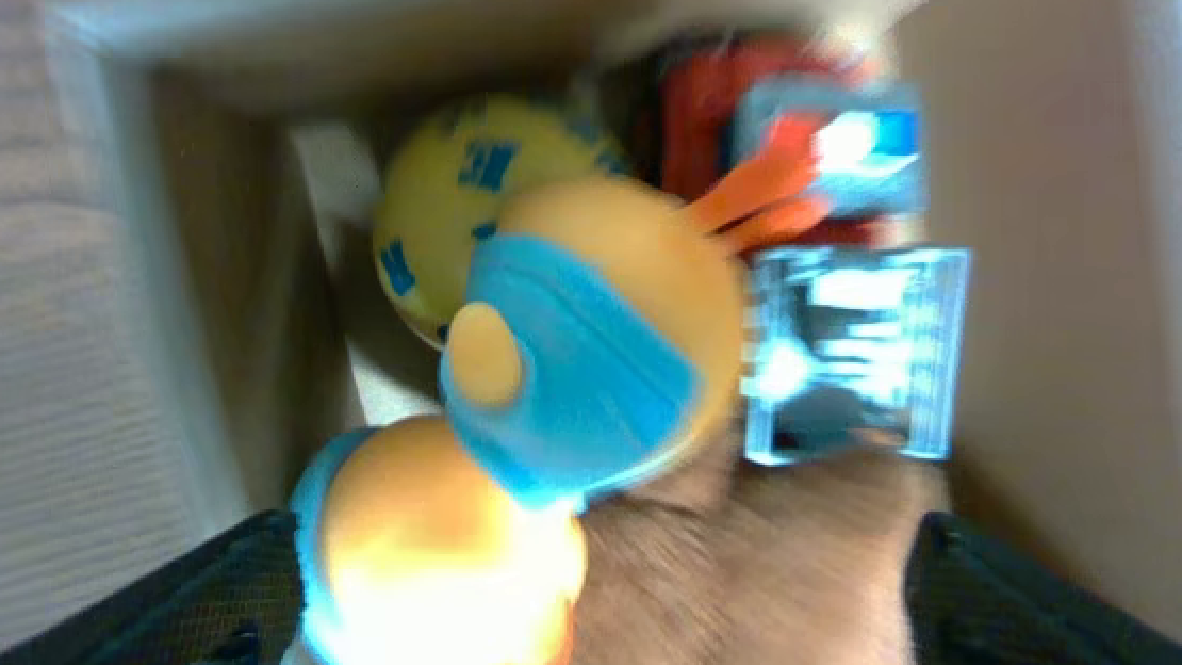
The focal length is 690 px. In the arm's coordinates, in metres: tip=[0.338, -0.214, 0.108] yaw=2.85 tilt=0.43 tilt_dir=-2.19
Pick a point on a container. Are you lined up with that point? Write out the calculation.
Container: pixel (1023, 13)
Where the gripper would land: (572, 501)
Offset right in the image ≈ 0.104 m
Offset up in the image ≈ 0.097 m
Image right, in the arm's axes = (cos(yaw), sin(yaw)) = (cos(2.85), sin(2.85)) = (-0.958, 0.287)
Image up, in the arm's axes = (-sin(yaw), cos(yaw)) = (-0.287, -0.958)
Move = offset right · image right + offset up · image up = 0.104 · (-0.958, 0.287) + 0.097 · (-0.287, -0.958) = (-0.127, -0.063) m
Goal = tip + move = (0.338, -0.214) + (-0.127, -0.063) = (0.211, -0.277) m
Length of the move = √((-0.127)² + (-0.063)²) = 0.142 m
Lined up (within 0.02 m)? 0.142 ≥ 0.02, so no
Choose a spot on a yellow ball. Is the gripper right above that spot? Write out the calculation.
Yellow ball: pixel (501, 143)
Where the gripper would land: (572, 501)
Offset right in the image ≈ -0.012 m
Offset up in the image ≈ 0.064 m
Image right, in the arm's axes = (cos(yaw), sin(yaw)) = (cos(2.85), sin(2.85)) = (-0.958, 0.287)
Image up, in the arm's axes = (-sin(yaw), cos(yaw)) = (-0.287, -0.958)
Move = offset right · image right + offset up · image up = -0.012 · (-0.958, 0.287) + 0.064 · (-0.287, -0.958) = (-0.007, -0.065) m
Goal = tip + move = (0.338, -0.214) + (-0.007, -0.065) = (0.331, -0.279) m
Length of the move = √((-0.007)² + (-0.065)²) = 0.065 m
Lined up (within 0.02 m)? 0.065 ≥ 0.02, so no
